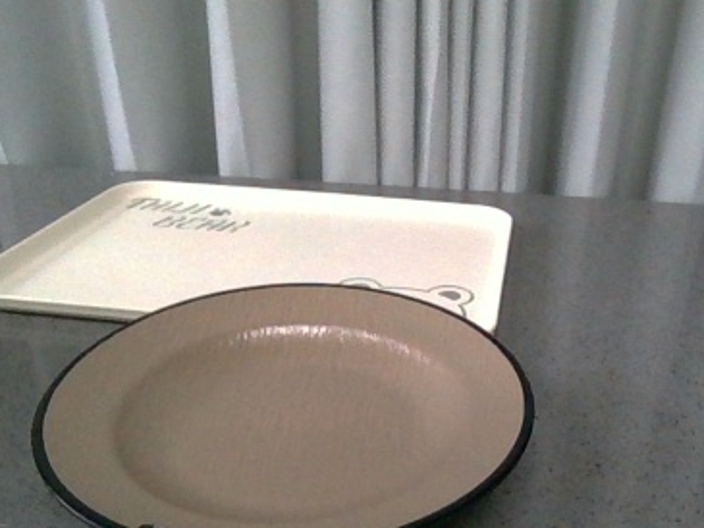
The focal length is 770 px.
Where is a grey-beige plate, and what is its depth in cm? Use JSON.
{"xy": [276, 421], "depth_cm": 38.0}
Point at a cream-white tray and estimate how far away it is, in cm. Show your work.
Location: (147, 247)
Edge pixels: (13, 247), (507, 259)
Span in the image = sqrt((507 - 13)^2 + (259 - 247)^2) = 494 px
Actual span ≈ 38.5 cm
Depth = focal length * actual span / span in the image = 770 * 38.5 / 494 = 60.0 cm
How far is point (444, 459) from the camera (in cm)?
33.3
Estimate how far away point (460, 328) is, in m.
0.406
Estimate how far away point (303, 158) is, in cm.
80.4
